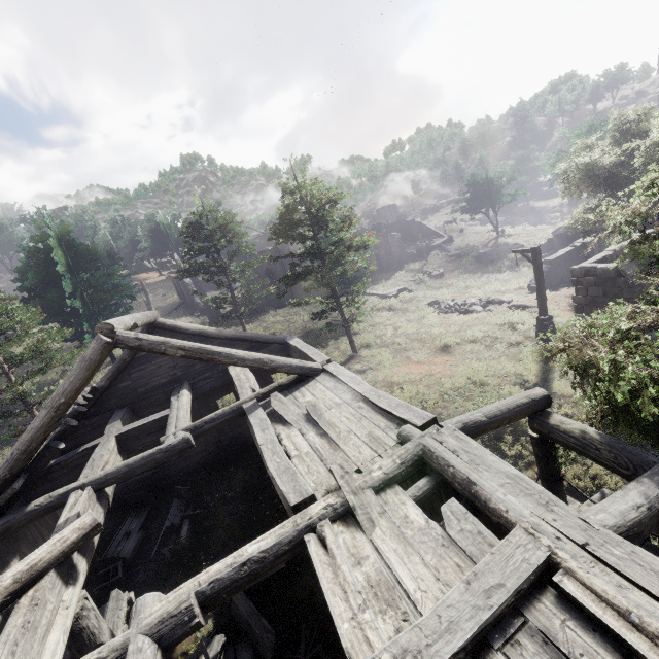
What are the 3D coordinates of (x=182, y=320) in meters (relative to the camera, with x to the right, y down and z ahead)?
(-15.60, -0.93, 35.03)

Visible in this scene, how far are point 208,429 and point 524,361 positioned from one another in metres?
13.9

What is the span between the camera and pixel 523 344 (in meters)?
17.2

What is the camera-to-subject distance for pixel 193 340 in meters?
12.5

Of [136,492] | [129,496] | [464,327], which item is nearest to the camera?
[129,496]

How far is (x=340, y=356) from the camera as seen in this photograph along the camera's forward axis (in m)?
20.5

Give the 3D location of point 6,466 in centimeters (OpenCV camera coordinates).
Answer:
(-676, 288, 690)

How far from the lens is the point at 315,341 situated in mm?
23406

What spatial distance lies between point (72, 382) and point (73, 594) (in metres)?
3.90

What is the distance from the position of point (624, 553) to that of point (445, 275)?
3691 centimetres

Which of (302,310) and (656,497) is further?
(302,310)

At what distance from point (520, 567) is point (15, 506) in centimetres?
1146

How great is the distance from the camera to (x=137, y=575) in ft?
32.3

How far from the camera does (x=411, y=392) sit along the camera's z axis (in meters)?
14.4

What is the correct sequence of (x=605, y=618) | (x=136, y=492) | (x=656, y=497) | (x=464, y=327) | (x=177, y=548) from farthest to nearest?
(x=464, y=327), (x=136, y=492), (x=177, y=548), (x=656, y=497), (x=605, y=618)

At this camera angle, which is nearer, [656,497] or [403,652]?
[403,652]

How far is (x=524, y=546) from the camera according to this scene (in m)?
3.48

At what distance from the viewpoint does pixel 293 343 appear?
12508 mm

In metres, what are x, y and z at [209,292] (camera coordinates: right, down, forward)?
(-18.20, -5.55, 50.00)

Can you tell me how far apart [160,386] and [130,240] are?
71937 mm

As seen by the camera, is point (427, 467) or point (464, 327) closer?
point (427, 467)

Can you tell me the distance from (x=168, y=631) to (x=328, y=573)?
197cm

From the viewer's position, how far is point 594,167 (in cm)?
2067
